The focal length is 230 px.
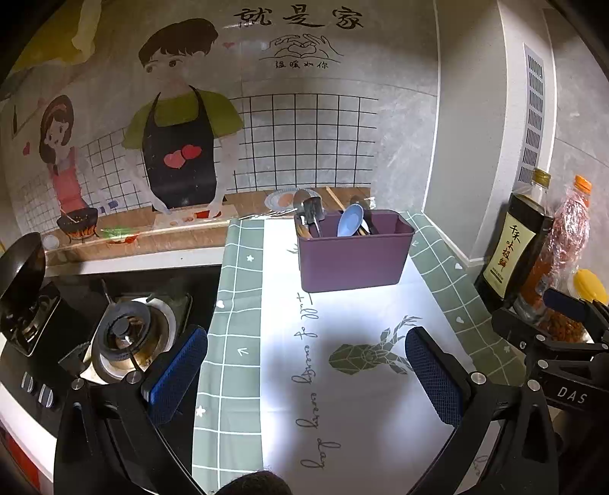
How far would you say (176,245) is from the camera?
486 millimetres

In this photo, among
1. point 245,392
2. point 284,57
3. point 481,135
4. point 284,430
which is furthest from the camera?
point 284,57

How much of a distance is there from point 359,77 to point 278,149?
215 millimetres

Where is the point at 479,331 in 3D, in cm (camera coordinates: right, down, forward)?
(28.8, 12.3, 29.4)

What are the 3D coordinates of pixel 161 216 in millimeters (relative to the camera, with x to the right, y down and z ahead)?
(-327, -93, 453)

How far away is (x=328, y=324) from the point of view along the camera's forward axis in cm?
33.5

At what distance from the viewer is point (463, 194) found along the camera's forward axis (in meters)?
0.359

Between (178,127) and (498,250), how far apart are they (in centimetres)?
62.4

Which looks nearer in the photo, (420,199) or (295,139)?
(295,139)

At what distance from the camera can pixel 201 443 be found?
0.176m

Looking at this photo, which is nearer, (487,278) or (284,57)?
(284,57)

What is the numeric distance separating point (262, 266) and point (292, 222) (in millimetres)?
117

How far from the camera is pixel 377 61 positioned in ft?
1.020

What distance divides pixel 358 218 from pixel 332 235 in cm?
6.4

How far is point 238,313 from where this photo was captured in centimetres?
34.2

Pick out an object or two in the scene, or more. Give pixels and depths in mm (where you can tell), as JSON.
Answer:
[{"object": "purple utensil box", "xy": [354, 255], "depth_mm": 349}, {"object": "dark spatula", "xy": [314, 209], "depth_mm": 381}, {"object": "gas stove burner", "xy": [126, 335], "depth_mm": 257}, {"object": "blue spoon", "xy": [350, 220], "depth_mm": 361}, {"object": "black pan", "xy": [23, 263]}]

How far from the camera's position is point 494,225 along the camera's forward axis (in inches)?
12.66

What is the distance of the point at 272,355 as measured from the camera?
0.958ft
